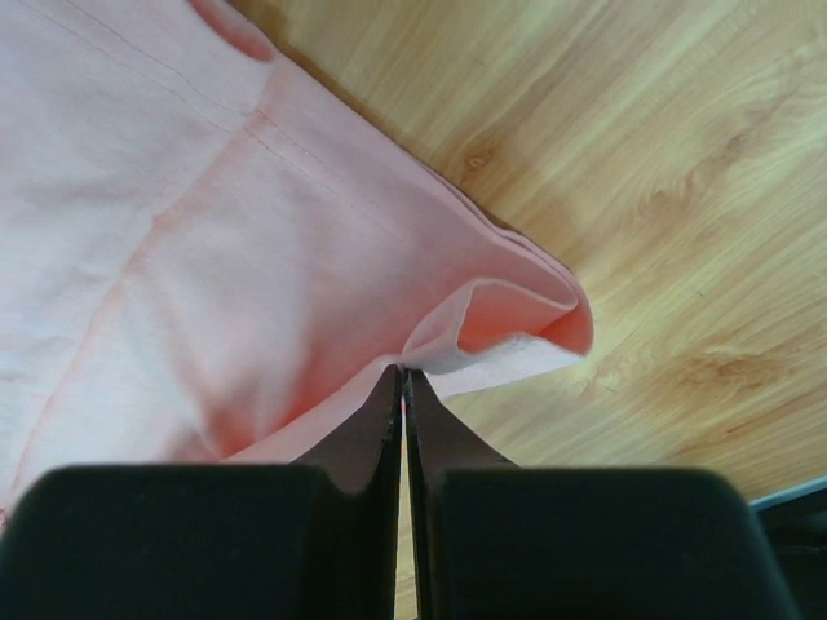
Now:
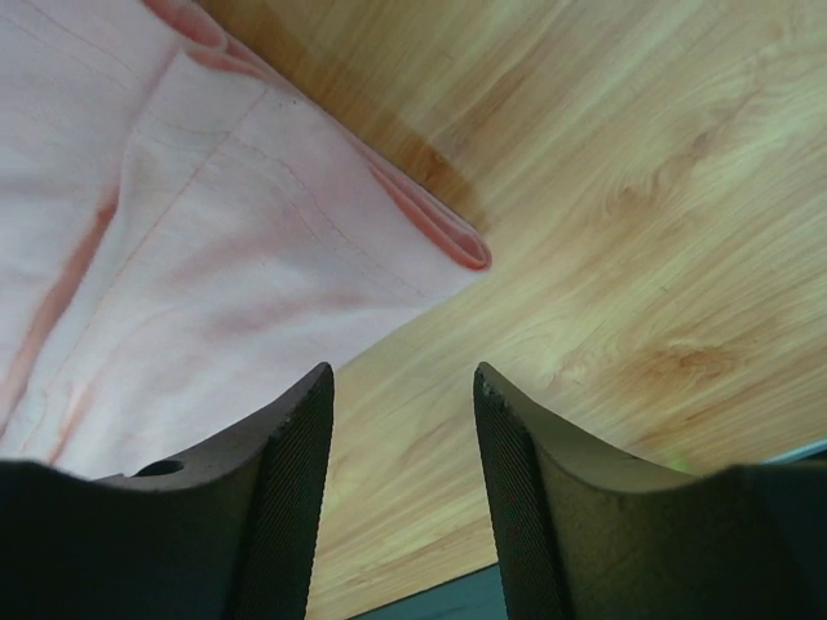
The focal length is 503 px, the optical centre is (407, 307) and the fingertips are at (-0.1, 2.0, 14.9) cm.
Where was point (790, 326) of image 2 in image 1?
out of view
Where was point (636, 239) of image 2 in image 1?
[670, 243]
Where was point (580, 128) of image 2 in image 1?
[612, 131]
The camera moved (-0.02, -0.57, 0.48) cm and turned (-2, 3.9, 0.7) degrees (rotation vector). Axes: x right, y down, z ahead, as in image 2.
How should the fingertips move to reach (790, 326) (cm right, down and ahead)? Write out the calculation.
Same point in image 1: out of view, so can't triangulate
Estimated depth: about 19.1 cm
Right of the camera: about 14.8 cm
Down from the camera: about 0.7 cm
From the fingertips = (right, down, depth) - fingertips = (14.8, 0.7, 19.1) - (-0.1, 2.0, 14.9) = (14.9, -1.3, 4.2) cm
Is that point where the fingertips would close? no
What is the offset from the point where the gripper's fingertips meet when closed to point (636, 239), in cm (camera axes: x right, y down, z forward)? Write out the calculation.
Same point in image 1: (670, 243)
Lens distortion: small, but there's too little parallax to triangulate reliably
Estimated depth: about 16.0 cm
Right of the camera = (x - centre x) * depth / focal length = (636 - 407) * 16.0 / 503 = 7.3 cm
Down from the camera = (y - centre y) * depth / focal length = (239 - 307) * 16.0 / 503 = -2.2 cm
From the fingertips = (right, down, depth) - fingertips = (7.3, -2.2, 16.0) - (-0.1, 2.0, 14.9) = (7.4, -4.2, 1.1) cm
Is that point where the fingertips would close? no
